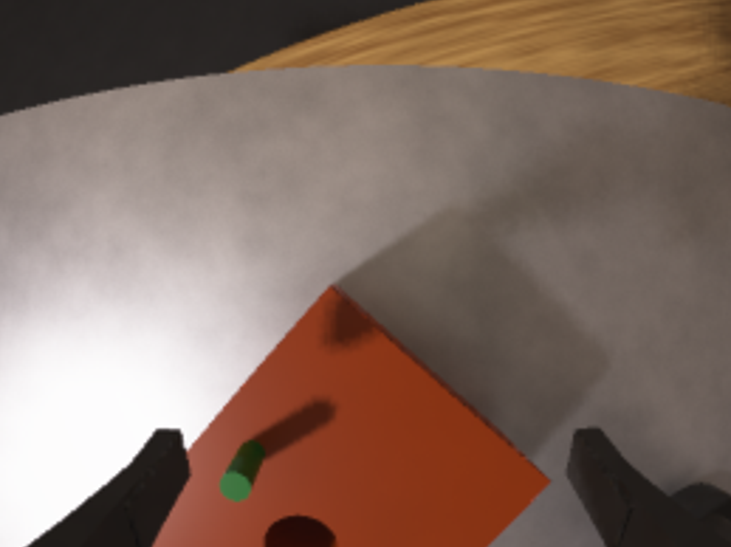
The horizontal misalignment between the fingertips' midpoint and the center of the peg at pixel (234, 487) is 47 millimetres.
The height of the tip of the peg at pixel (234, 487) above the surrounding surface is 31 millimetres.
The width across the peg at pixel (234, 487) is 10 millimetres.
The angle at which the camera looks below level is 87 deg.
